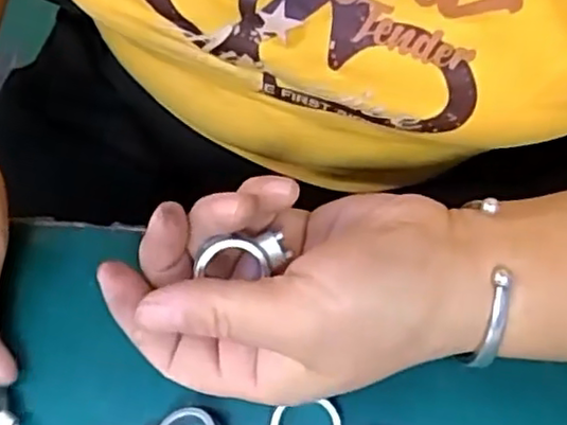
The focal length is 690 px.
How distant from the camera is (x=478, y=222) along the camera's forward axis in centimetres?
23.5

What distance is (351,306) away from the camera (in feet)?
0.68

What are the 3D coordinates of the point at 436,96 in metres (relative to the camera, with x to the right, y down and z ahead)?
(0.051, -0.039, 0.233)

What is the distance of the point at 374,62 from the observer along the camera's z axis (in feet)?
0.76

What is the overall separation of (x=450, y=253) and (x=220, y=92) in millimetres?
131

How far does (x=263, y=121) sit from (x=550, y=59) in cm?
13.7

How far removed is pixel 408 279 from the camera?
0.21m

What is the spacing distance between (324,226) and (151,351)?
2.99 inches

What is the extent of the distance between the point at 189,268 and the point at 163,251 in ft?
0.04

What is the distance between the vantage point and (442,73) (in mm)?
225

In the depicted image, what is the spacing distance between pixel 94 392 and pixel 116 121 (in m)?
0.20

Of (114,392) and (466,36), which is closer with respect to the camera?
(466,36)

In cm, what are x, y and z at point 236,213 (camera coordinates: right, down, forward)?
(-1.5, 0.0, 22.8)

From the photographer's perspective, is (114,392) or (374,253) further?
(114,392)

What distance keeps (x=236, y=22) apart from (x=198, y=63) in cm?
3.6

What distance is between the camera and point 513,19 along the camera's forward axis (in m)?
0.20

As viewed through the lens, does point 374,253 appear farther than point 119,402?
No

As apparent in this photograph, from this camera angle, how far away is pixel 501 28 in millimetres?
206

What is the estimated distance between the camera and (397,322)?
0.21 m

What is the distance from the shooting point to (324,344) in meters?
0.21

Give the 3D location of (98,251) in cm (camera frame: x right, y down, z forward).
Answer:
(-7.7, 1.6, 28.8)
